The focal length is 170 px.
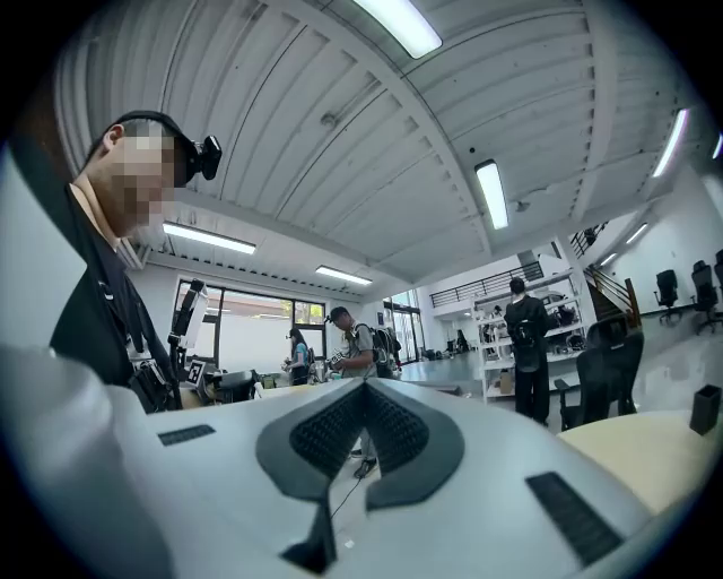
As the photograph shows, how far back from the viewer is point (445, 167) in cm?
143.4

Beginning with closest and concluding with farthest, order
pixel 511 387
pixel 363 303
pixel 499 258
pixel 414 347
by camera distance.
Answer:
1. pixel 511 387
2. pixel 499 258
3. pixel 363 303
4. pixel 414 347

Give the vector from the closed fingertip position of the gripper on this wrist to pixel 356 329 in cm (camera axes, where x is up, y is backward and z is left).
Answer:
(-28.3, -154.0, 7.6)

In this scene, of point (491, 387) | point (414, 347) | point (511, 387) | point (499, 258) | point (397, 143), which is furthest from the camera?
point (414, 347)

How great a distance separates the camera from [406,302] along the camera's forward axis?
576.6 centimetres

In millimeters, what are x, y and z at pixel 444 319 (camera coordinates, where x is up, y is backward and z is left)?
(-913, -6099, -3029)

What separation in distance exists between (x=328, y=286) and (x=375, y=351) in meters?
3.114

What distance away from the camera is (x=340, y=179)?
1552 millimetres

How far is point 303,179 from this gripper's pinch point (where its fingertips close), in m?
1.956

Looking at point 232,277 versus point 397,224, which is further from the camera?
point 232,277

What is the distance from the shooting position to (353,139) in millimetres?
1160

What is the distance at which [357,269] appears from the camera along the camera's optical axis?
3.443 meters

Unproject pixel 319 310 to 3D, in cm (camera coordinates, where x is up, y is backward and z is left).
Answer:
(-41.7, -462.1, 126.8)

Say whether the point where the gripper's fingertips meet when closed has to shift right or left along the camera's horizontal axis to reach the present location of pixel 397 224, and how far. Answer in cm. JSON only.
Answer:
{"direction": "right", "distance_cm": 46.9}

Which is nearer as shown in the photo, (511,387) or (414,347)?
(511,387)

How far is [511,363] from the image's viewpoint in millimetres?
2272

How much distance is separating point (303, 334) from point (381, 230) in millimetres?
3228

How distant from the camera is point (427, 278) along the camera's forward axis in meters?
4.027

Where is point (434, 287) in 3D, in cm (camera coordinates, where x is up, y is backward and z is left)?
(29.3, -624.6, -266.2)

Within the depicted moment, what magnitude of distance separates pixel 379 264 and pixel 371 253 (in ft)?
0.966

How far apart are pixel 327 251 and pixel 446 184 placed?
1.819 m

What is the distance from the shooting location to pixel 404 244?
9.297 ft

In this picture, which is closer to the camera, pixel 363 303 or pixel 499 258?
pixel 499 258

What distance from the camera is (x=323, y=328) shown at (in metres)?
4.608

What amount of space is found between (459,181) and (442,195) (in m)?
0.359

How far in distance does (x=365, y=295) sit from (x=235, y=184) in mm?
4173

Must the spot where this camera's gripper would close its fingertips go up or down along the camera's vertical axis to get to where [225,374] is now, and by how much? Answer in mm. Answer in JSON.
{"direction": "down", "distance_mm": 130}
